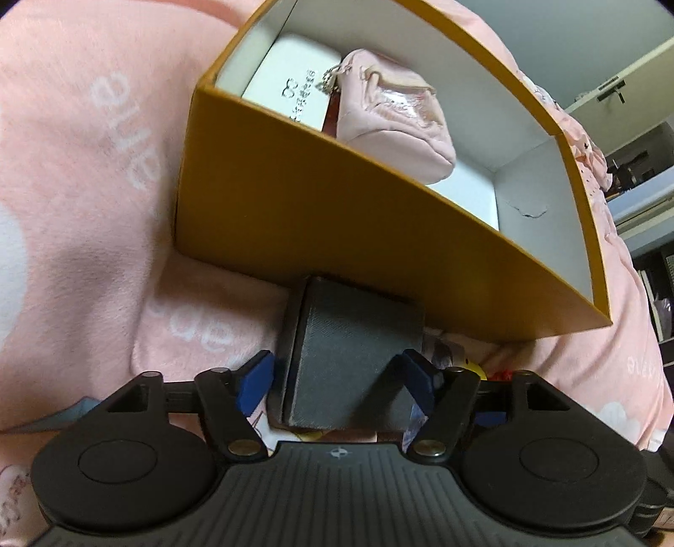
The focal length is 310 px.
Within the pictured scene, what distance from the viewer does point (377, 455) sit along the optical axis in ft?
0.194

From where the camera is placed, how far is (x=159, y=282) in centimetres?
13.0

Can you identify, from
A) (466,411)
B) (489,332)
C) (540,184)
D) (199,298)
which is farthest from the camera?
(540,184)

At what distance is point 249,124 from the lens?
70 mm

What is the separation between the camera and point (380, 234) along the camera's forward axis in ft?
0.364

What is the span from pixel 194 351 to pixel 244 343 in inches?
0.99

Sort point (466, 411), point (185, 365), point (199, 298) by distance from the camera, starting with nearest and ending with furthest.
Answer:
1. point (466, 411)
2. point (185, 365)
3. point (199, 298)

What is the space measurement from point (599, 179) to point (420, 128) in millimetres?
1289

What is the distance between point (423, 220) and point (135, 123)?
107 millimetres

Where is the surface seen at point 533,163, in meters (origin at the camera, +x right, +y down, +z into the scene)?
(0.218, -0.131, 0.284)

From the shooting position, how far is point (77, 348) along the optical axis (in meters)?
0.069

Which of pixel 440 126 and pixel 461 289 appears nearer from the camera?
pixel 461 289

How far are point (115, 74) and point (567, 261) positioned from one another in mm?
335

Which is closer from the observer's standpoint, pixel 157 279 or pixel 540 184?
pixel 157 279

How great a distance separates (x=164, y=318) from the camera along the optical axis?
124 millimetres

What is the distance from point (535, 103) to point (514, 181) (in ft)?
0.332

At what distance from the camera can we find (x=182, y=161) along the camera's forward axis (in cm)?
8.4

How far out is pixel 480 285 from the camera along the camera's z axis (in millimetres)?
143

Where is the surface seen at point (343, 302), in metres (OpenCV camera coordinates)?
(0.002, 0.010, 0.142)

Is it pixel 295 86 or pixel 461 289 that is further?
pixel 295 86

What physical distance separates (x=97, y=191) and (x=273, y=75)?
16.0cm

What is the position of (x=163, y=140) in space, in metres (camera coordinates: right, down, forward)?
(-0.069, -0.055, 0.101)

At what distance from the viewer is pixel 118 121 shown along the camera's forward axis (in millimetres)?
77
